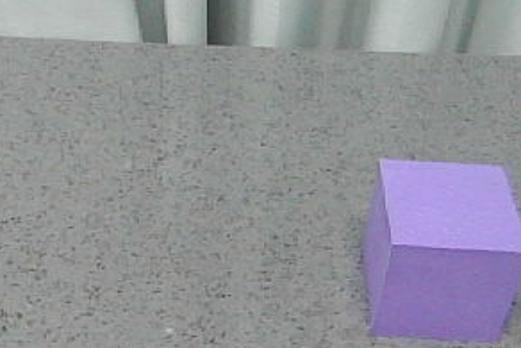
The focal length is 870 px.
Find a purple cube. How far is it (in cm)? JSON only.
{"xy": [443, 243], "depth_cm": 37.7}
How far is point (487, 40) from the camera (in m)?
0.641
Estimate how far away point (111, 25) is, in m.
0.591
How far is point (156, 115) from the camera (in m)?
0.533
